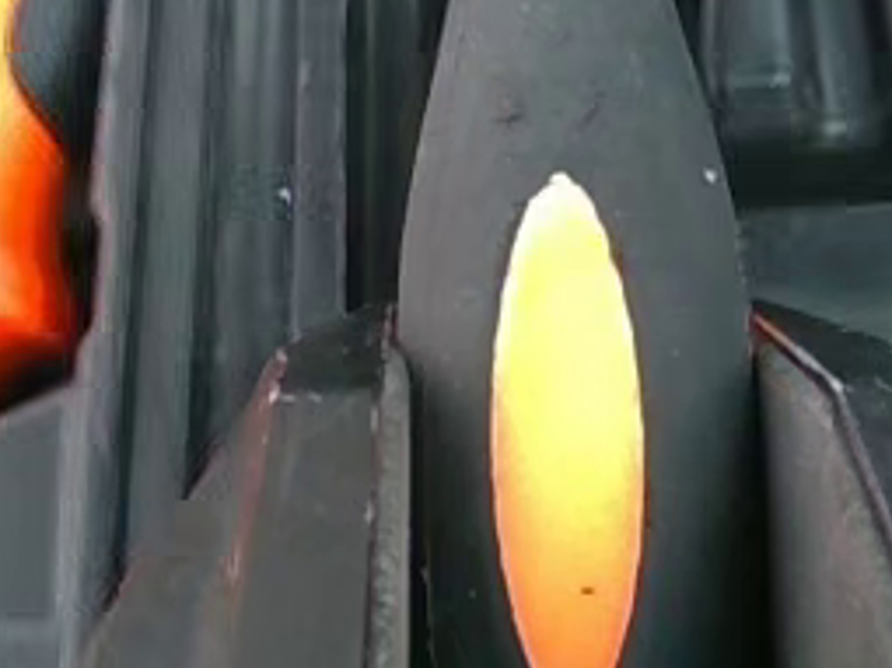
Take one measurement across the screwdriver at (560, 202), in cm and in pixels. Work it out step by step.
True size ≈ 1.9 cm
Opposite edges: (406, 208), (728, 197)
Size in pixels = sqrt((728 - 406)^2 + (208 - 197)^2) = 322 px
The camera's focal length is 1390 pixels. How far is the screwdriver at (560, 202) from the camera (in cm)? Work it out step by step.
Distance = focal length * true size / size in pixels = 1390 * 1.9 / 322 = 8.2 cm
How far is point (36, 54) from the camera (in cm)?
11.6
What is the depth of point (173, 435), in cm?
10.2
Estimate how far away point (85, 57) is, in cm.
11.7
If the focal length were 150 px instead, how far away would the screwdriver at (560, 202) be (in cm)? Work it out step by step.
Distance = focal length * true size / size in pixels = 150 * 1.9 / 322 = 0.9 cm
